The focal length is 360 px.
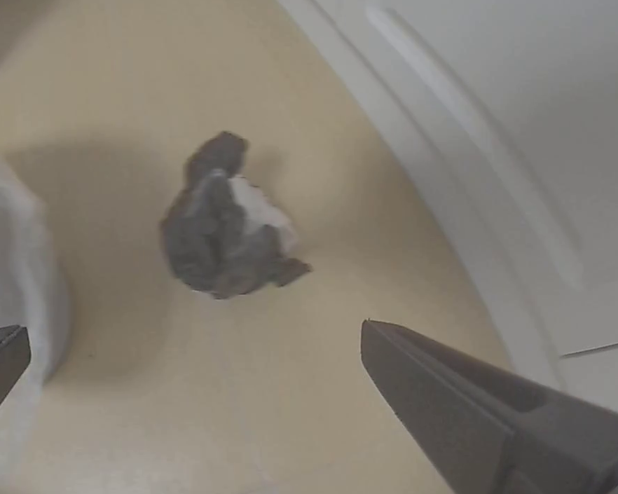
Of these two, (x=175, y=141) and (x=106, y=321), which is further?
(x=175, y=141)

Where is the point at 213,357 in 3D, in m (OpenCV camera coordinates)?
(-0.085, 0.106, 0.340)

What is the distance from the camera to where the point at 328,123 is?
440mm

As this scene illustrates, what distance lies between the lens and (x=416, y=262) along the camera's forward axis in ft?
1.309

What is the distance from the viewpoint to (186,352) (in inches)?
13.27

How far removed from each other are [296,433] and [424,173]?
281 mm

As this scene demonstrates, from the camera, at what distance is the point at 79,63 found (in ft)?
1.389

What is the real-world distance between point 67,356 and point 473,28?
0.452m

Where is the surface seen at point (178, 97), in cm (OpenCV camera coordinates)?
(-16.5, -19.3, 42.6)

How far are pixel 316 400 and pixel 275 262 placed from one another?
0.145m

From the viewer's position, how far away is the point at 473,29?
0.234m

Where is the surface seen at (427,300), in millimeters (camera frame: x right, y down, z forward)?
(120, 56, 388)

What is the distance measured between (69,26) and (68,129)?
0.243 m

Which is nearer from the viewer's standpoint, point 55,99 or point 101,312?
point 101,312

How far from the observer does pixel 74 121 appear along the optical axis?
1.286 feet

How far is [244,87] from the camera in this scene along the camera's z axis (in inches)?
17.43

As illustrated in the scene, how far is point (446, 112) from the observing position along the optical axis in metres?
0.296

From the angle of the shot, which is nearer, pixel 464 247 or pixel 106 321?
pixel 106 321

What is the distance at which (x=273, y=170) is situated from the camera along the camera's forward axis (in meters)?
0.409

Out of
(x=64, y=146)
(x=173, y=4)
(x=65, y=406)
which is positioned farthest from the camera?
(x=173, y=4)

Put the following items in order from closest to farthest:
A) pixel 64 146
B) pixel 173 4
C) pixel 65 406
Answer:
pixel 65 406, pixel 64 146, pixel 173 4

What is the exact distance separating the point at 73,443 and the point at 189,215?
0.264 meters

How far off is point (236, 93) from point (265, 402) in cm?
35.9
